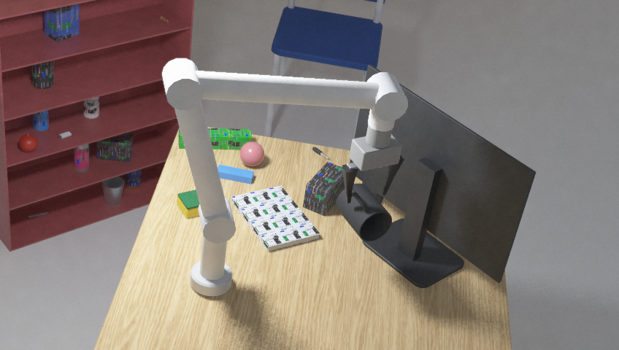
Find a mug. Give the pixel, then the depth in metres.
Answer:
(364, 213), 2.249 metres

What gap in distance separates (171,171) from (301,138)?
1.812 meters

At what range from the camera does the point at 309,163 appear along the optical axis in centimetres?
277.5

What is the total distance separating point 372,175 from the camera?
8.315 feet

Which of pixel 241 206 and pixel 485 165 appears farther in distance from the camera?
pixel 241 206

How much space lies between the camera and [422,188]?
7.783ft

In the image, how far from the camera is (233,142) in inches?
108.90

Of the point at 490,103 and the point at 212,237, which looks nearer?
the point at 212,237

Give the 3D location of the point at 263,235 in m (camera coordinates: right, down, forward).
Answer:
(-0.111, 0.149, 2.473)

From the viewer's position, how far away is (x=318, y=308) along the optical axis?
2.313 m

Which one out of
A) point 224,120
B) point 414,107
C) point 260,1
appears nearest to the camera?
point 414,107

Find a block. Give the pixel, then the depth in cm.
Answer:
(236,174), 265.7 cm

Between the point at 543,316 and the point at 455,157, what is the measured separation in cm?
159.3

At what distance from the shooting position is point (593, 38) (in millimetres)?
5624

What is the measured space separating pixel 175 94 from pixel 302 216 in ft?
2.260

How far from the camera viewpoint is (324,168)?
103.72 inches

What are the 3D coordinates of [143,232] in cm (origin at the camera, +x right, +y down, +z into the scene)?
(-40.2, 13.9, 245.1)

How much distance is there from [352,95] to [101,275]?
178.2 centimetres

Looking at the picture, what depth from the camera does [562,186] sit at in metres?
4.397
